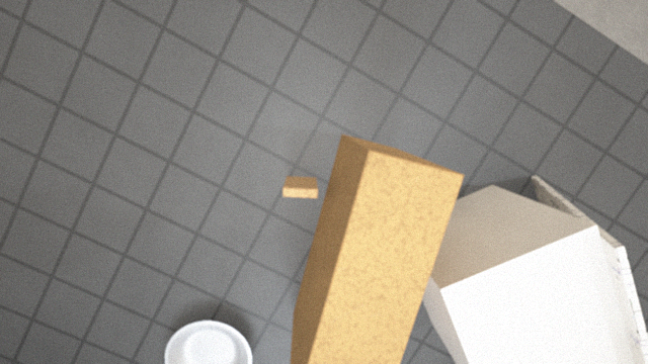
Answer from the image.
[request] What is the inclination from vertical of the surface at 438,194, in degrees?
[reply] Approximately 90°.
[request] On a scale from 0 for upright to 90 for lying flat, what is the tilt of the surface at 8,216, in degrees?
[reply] Approximately 90°.
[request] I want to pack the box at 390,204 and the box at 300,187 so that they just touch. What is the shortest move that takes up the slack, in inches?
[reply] Approximately 0.4 inches.
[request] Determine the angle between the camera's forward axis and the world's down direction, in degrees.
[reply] Approximately 11°.
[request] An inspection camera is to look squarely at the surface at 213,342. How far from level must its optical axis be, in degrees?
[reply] Approximately 90°.
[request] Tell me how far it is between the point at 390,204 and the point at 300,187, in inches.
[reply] Approximately 4.3 inches.
